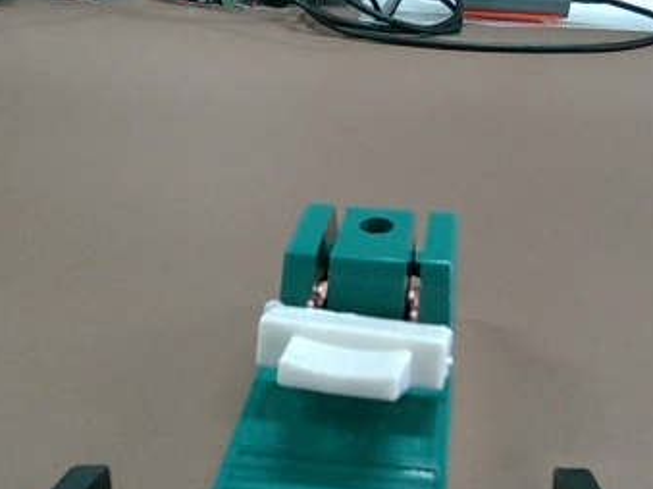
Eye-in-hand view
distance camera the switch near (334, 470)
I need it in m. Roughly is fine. approx. 0.14 m
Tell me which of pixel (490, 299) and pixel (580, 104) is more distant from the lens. pixel (580, 104)
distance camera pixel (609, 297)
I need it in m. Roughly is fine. approx. 0.24 m
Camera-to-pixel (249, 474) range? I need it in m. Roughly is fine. approx. 0.14 m
